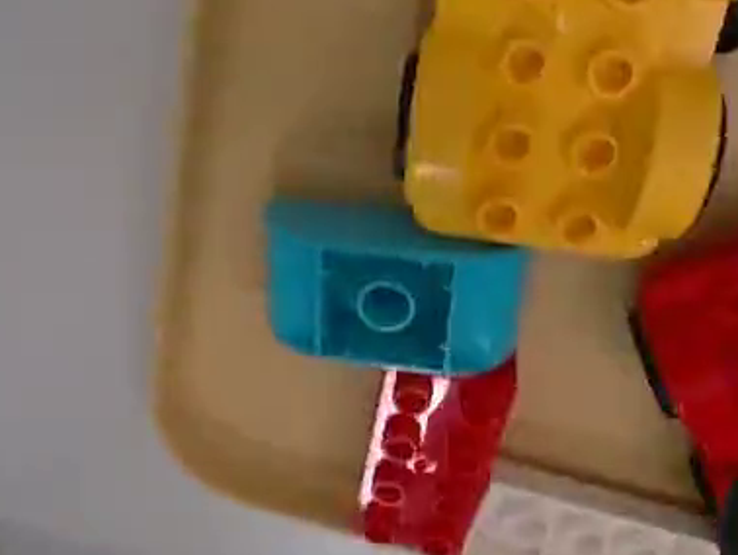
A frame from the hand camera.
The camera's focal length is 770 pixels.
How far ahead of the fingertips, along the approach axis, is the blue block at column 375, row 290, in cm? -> 8.4 cm along the approach axis.
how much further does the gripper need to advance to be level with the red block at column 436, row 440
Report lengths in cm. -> 8.5 cm or so.
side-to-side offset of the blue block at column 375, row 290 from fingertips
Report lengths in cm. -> Best guess: 0.5 cm to the right.
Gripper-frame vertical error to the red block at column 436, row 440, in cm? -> It's 6.2 cm down.
